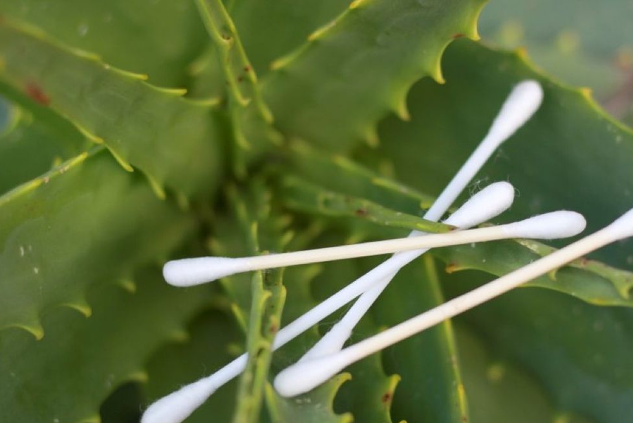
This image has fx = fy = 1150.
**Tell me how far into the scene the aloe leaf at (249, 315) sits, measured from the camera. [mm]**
206

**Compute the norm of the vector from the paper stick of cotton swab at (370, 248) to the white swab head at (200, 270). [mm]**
30

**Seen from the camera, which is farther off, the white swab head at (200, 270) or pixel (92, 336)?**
pixel (92, 336)

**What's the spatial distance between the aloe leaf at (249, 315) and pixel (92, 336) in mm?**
46

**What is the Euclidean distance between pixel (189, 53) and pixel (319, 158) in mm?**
34

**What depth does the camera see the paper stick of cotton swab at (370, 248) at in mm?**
206

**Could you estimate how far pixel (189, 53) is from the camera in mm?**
236

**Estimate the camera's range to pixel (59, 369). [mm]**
229

